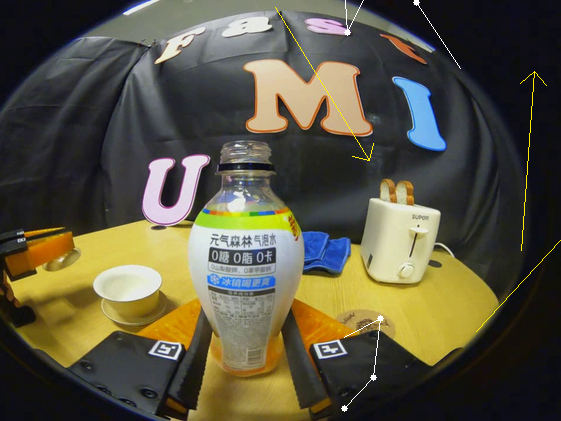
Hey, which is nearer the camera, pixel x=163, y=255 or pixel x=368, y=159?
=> pixel x=163, y=255
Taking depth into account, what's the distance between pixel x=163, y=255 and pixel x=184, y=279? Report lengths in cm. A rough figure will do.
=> 13
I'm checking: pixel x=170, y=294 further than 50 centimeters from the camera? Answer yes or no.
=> No
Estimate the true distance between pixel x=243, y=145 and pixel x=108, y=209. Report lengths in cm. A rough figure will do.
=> 98
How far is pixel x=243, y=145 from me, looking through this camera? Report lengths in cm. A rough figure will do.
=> 9
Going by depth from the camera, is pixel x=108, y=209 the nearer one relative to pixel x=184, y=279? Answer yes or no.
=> No
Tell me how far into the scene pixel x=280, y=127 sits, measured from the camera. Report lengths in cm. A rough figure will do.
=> 52
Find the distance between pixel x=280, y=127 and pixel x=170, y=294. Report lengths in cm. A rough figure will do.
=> 55
